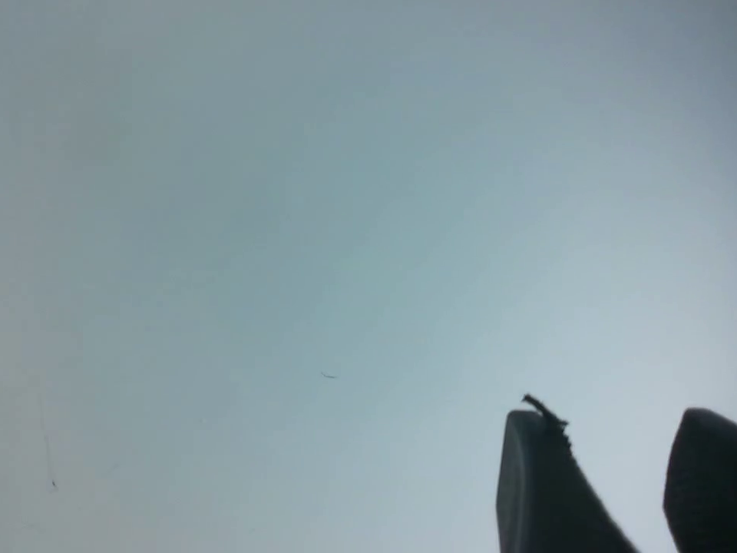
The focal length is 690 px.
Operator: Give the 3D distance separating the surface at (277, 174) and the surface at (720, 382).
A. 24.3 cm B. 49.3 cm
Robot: B. 49.3 cm
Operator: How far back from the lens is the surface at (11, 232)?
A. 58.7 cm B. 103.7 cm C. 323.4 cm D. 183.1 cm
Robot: A. 58.7 cm
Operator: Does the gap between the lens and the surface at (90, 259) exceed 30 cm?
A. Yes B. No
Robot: A. Yes
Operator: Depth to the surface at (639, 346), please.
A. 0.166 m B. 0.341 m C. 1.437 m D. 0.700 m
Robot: D. 0.700 m
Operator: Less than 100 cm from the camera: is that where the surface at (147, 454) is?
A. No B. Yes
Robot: B. Yes
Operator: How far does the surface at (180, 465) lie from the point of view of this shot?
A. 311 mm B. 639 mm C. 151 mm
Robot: B. 639 mm
